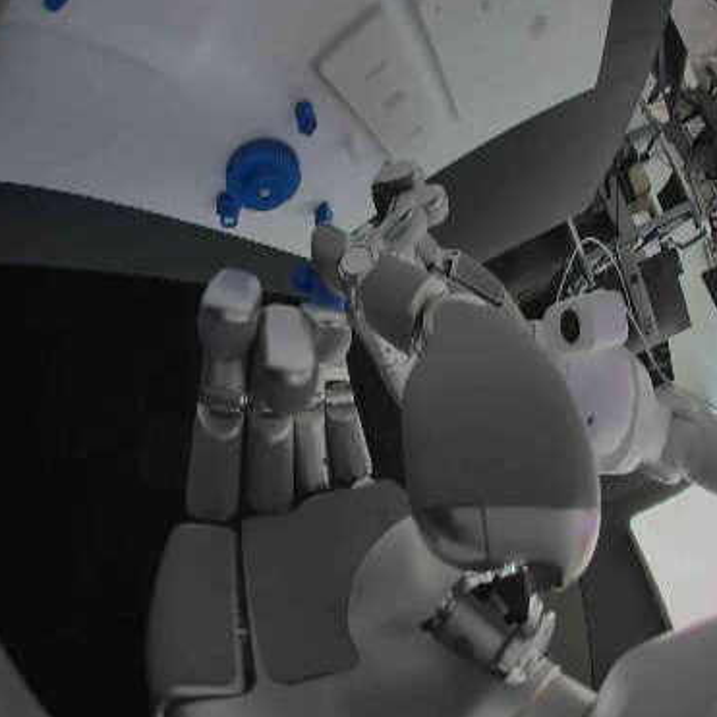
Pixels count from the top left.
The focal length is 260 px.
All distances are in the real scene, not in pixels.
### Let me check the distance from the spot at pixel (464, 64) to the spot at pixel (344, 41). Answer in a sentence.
My estimate is 3.6 inches.

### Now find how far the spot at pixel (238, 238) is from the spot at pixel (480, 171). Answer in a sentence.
It comes to 11.4 inches.

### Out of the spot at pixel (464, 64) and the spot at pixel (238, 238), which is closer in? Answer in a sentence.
The spot at pixel (464, 64) is the nearer one.

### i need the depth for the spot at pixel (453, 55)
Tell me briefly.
Approximately 4.8 inches.

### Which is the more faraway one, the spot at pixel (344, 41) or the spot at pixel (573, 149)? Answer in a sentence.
I think the spot at pixel (573, 149).

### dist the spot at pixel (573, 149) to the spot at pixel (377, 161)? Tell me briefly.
Approximately 11.3 inches.

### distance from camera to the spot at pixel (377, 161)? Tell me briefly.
Looks like 8.3 inches.

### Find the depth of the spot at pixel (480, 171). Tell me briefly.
About 10.2 inches from the camera.

